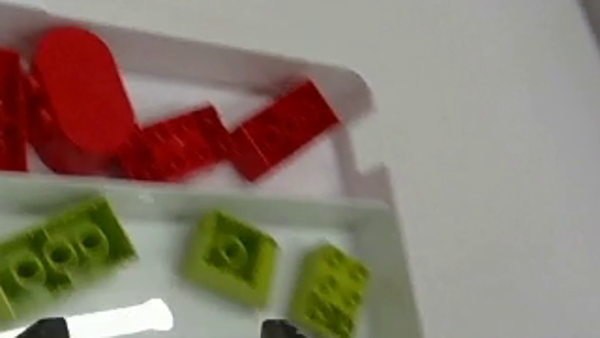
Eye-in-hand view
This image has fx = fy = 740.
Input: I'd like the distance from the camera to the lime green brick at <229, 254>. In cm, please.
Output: about 35.5 centimeters
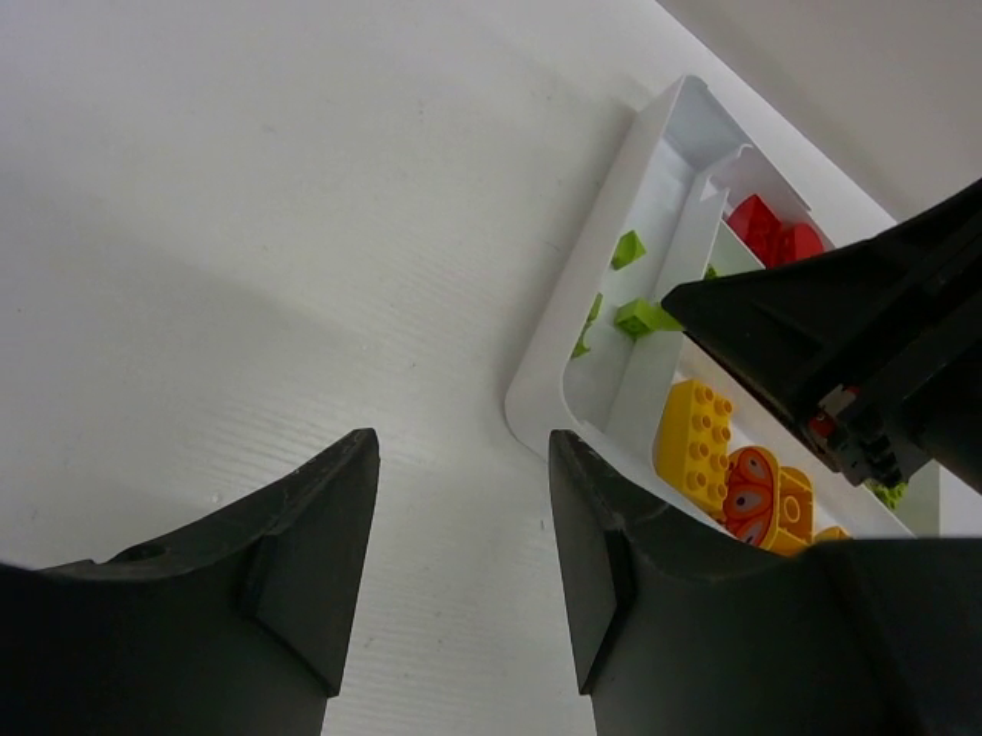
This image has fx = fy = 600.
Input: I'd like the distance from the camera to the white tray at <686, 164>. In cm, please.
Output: about 41.4 centimeters
